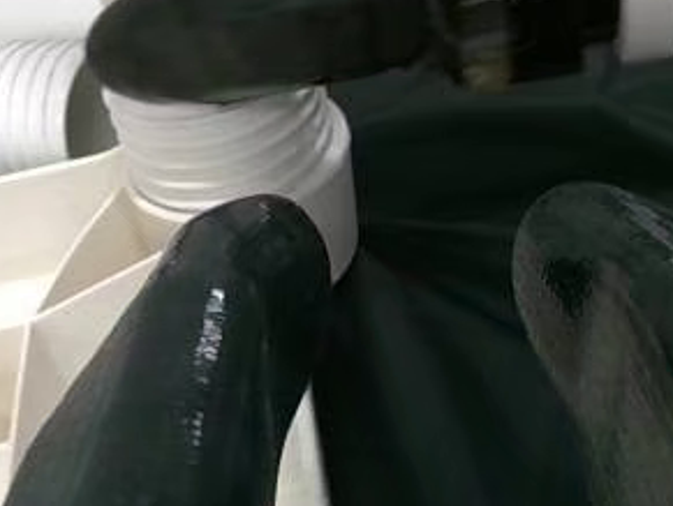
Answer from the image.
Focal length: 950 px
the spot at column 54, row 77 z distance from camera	24 centimetres
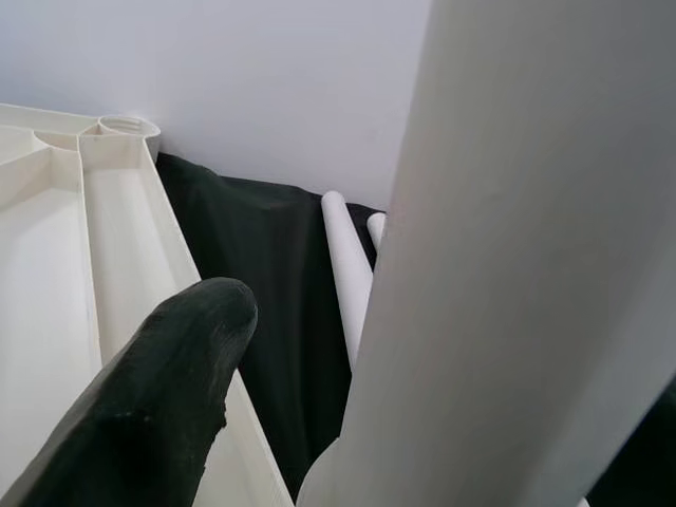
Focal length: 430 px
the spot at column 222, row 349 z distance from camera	8 centimetres
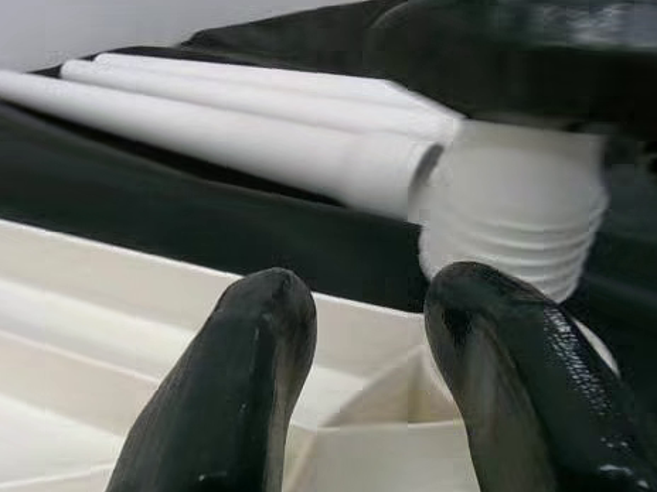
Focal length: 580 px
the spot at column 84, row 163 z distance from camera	31 centimetres
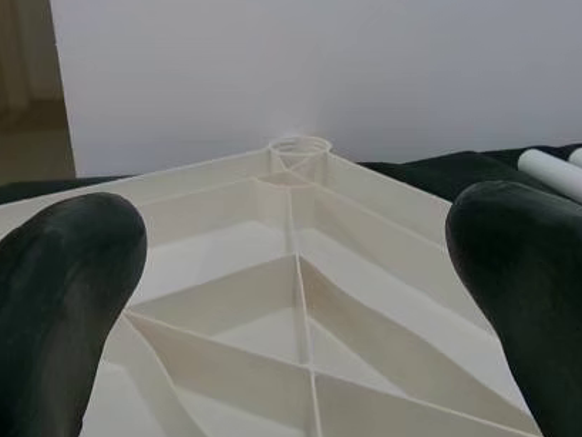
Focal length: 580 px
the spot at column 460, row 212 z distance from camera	10 centimetres
